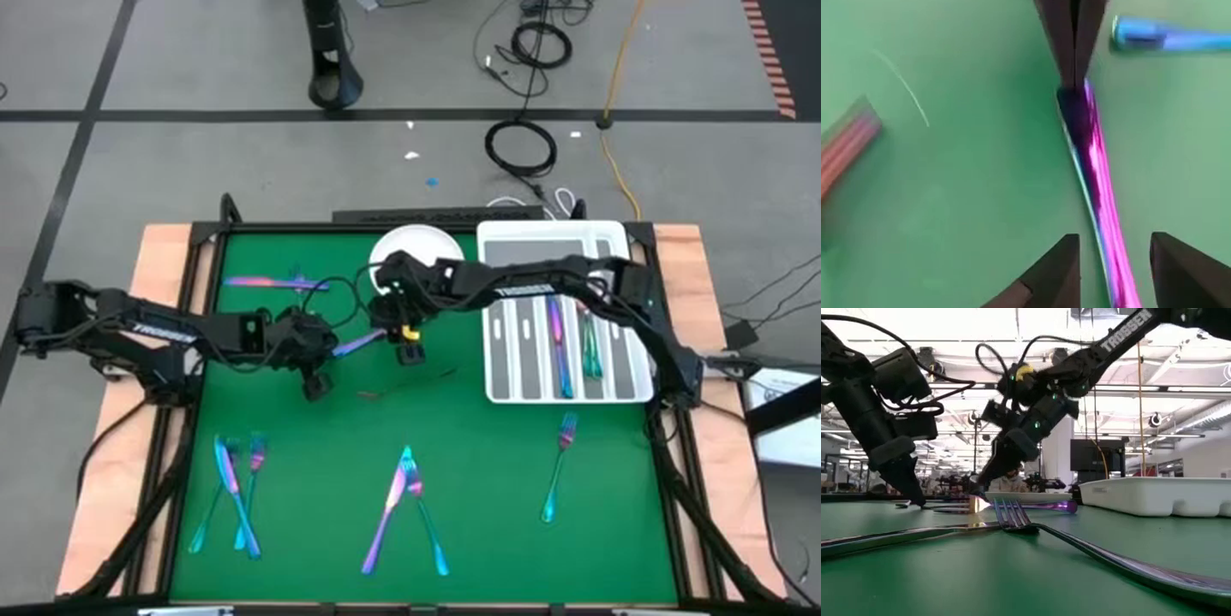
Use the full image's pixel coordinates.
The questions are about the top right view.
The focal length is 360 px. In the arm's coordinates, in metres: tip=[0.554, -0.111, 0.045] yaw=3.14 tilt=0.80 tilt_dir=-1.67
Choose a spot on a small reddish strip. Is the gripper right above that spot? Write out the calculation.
Small reddish strip: pixel (824, 168)
Where the gripper would land: (1095, 274)
Offset right in the picture ≈ -0.113 m
Offset up in the picture ≈ 0.040 m
Picture right, in the arm's axes = (cos(yaw), sin(yaw)) = (cos(3.14), sin(3.14)) = (-1.000, 0.002)
Picture up, in the arm's axes = (-sin(yaw), cos(yaw)) = (-0.002, -1.000)
Move = offset right × picture right + offset up × picture up = -0.113 × (-1.000, 0.002) + 0.040 × (-0.002, -1.000) = (0.113, -0.040) m
New position = tip + move = (0.554, -0.111) + (0.113, -0.040) = (0.667, -0.151) m
Length of the move = √(0.113² + (-0.040)²) = 0.120 m
Lined up (within 0.02 m)? 0.120 ≥ 0.02, so no
